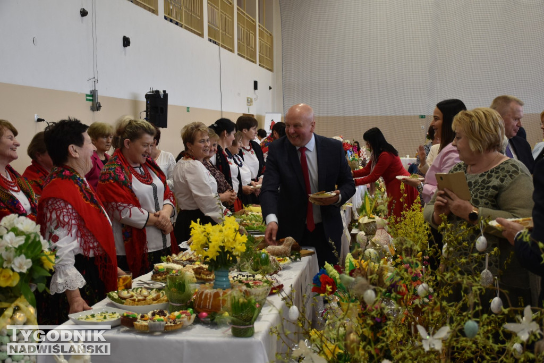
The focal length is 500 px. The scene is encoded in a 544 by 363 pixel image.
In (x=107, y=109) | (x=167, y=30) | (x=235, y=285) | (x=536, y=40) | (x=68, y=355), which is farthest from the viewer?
(x=167, y=30)

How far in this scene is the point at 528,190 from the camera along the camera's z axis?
2121mm

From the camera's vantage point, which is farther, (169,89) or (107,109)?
(169,89)

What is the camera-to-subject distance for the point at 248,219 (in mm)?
3938

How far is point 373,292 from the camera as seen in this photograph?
936 mm

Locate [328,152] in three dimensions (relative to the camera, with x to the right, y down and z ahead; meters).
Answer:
(0.37, -0.19, 3.32)

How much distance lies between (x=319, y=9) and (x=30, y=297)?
10.2 feet

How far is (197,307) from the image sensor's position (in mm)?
1928

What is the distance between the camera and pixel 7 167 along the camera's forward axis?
113 inches

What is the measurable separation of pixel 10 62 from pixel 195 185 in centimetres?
223

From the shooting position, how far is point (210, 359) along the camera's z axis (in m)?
1.75

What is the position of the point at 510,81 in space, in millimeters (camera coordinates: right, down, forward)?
(1667, -697, 3471)

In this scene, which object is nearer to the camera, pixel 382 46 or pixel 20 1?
pixel 382 46

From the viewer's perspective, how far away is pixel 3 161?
9.37ft

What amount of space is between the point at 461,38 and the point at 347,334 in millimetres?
2934

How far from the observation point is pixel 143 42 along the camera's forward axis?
721cm

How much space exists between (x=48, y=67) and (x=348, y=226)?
12.9 ft

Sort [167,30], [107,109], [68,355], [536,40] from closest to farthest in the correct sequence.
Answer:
1. [68,355]
2. [536,40]
3. [107,109]
4. [167,30]

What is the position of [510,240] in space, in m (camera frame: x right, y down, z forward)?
(0.84, 0.21, 1.75)

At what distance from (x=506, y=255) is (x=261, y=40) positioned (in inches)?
516

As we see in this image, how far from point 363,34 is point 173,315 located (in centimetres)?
244

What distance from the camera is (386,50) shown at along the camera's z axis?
3.69m
